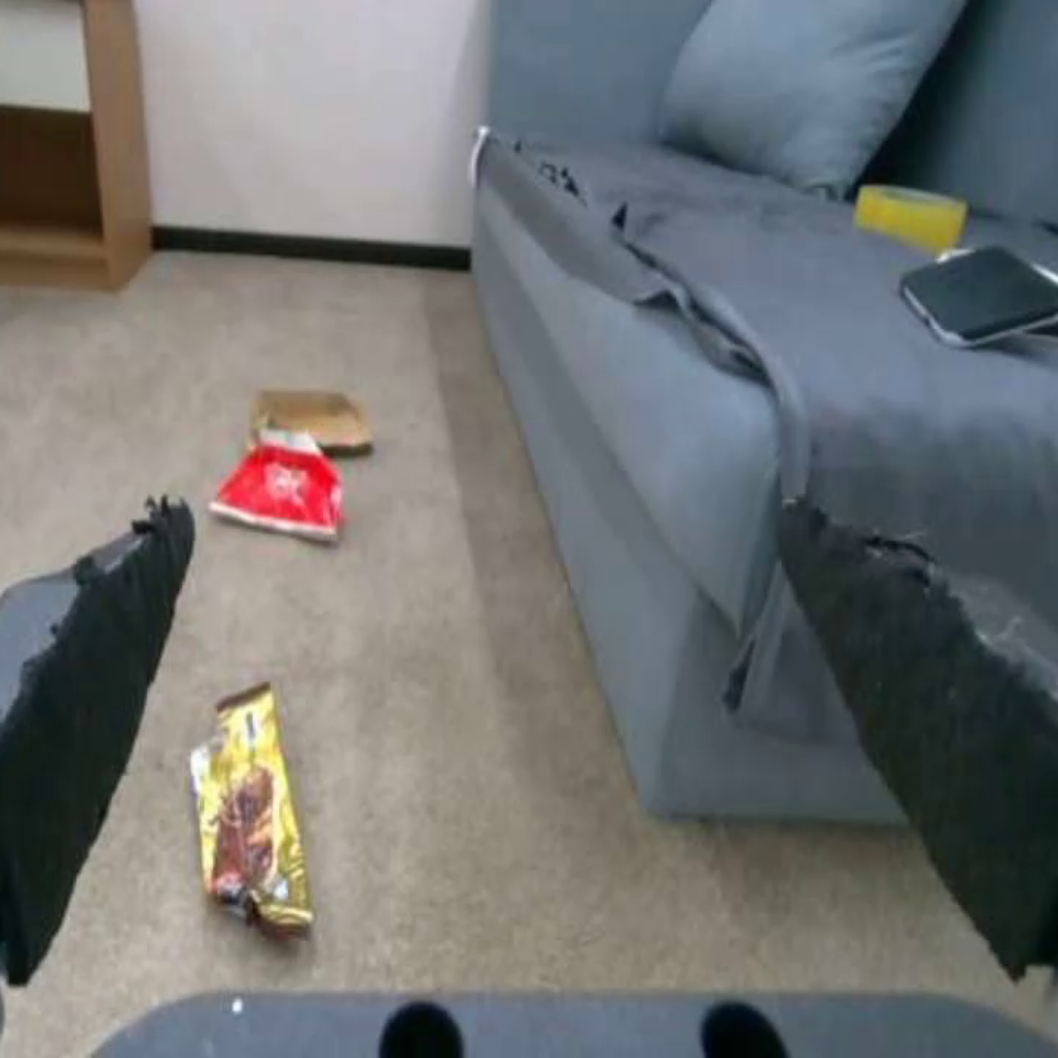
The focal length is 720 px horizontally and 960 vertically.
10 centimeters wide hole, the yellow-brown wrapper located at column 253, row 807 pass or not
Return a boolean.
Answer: true
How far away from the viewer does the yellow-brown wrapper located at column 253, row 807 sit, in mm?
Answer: Around 574 millimeters.
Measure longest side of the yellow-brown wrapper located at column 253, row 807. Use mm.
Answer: Estimated 179 millimeters.
